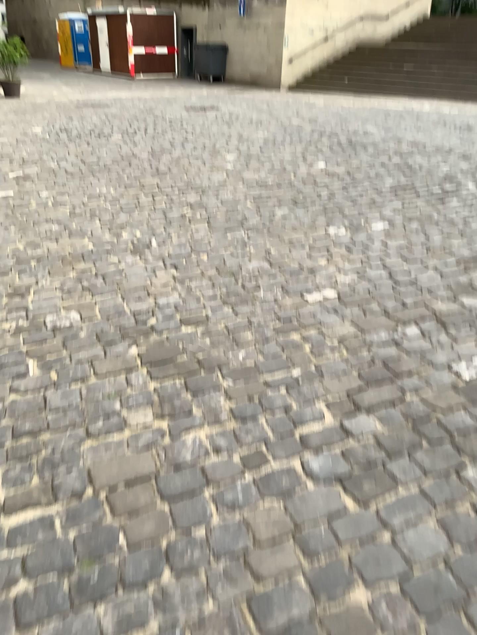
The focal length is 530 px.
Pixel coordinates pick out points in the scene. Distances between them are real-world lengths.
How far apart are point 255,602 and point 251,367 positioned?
1115mm

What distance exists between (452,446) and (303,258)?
187 cm

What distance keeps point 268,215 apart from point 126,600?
340 centimetres

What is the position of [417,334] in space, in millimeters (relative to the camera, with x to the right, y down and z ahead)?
(885, 96, 2643)

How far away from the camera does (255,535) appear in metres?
1.60

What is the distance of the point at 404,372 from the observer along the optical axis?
235cm

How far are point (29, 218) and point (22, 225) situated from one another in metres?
0.19

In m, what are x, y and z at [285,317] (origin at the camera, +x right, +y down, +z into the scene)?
(0.25, 0.01, 2.82)

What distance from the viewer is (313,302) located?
2977 millimetres

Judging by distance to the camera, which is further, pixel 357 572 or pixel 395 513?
pixel 395 513

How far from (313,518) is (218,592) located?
0.38 metres

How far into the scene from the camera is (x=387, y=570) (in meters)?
1.49

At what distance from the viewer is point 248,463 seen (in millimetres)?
1871

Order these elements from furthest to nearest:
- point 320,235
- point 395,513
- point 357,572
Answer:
point 320,235, point 395,513, point 357,572

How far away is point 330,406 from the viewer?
2145mm

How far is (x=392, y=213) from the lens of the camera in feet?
14.5

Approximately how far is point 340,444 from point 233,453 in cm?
40

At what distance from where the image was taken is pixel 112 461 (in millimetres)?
1870

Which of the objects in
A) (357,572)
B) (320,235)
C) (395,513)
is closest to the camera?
(357,572)

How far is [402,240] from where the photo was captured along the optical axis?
3834 mm

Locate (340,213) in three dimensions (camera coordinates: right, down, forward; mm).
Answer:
(845, -859, 4449)

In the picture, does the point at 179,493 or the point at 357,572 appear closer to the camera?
the point at 357,572
